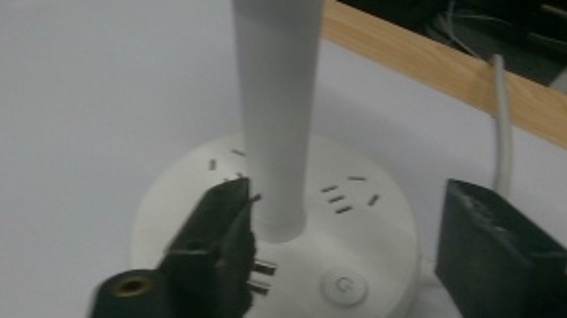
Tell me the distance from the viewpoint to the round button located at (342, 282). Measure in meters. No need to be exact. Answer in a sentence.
Looking through the camera, the round button located at (342, 282) is about 0.15 m away.

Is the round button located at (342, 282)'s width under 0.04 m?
Yes.

